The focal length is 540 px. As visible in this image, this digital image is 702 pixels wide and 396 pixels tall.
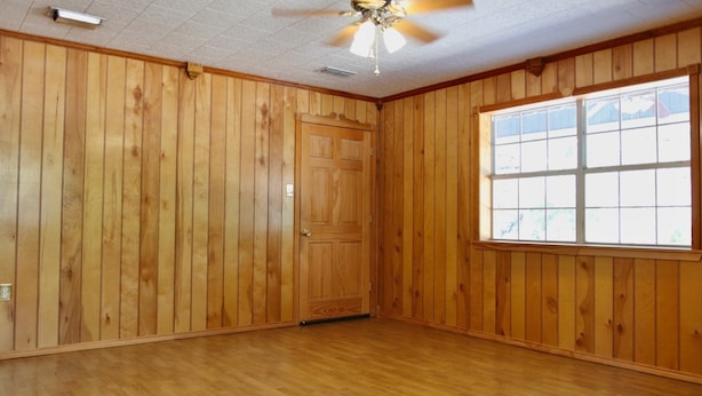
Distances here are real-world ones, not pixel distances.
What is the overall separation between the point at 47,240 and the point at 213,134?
166 centimetres

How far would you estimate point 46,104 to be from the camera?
4.23 m

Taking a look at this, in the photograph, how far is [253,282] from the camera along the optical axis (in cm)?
521

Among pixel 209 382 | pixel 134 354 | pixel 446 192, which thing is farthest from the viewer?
pixel 446 192

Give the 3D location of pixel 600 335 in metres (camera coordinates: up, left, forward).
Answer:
(-1.06, -1.93, 4.15)

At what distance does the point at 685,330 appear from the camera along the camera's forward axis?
3.72m

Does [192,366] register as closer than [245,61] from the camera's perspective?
Yes

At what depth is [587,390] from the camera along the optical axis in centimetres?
343

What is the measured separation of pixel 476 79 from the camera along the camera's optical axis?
16.8ft

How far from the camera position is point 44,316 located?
13.7 feet

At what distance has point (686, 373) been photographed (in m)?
3.69

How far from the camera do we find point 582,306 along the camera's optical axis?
426 cm

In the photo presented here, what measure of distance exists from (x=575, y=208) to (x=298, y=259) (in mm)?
2669

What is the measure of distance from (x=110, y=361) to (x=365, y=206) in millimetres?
3022

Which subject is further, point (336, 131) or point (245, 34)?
point (336, 131)

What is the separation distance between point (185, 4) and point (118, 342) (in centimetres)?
280

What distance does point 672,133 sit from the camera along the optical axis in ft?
12.8

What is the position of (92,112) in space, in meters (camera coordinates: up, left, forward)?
(0.71, 2.14, 4.42)

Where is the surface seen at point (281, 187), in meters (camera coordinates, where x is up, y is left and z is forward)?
(0.11, 0.70, 5.43)

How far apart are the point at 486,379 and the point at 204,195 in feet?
9.55

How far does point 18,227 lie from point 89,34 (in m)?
1.57

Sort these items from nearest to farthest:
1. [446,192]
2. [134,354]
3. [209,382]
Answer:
[209,382]
[134,354]
[446,192]
